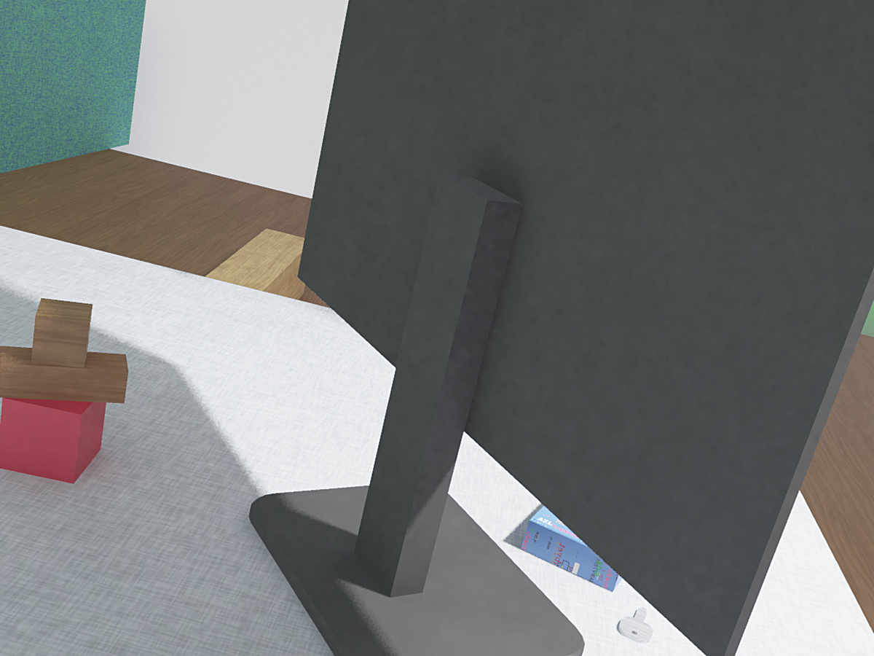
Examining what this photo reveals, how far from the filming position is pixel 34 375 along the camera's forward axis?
0.69 m

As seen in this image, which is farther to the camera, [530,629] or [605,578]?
[605,578]

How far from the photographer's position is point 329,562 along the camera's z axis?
0.67m

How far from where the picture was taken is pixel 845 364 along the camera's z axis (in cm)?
40.2

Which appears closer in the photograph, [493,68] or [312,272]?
[493,68]

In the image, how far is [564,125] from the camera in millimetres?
544

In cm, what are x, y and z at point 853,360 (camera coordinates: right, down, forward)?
(186.2, 14.5, 442.5)

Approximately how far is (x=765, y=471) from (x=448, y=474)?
245 millimetres

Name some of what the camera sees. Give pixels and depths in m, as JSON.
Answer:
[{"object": "cube", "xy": [50, 436], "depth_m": 0.695}]

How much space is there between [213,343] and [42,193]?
3.40 m

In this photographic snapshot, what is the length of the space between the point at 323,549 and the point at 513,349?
212 mm

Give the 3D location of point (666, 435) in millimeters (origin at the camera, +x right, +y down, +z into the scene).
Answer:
(111, 52, 477)

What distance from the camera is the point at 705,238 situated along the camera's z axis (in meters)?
0.46

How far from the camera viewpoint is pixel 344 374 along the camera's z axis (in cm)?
100.2

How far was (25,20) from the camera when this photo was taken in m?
4.06

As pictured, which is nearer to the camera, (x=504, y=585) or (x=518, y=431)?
(x=518, y=431)

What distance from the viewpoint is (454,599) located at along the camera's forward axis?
26.04 inches

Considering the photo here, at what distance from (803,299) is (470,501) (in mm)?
447
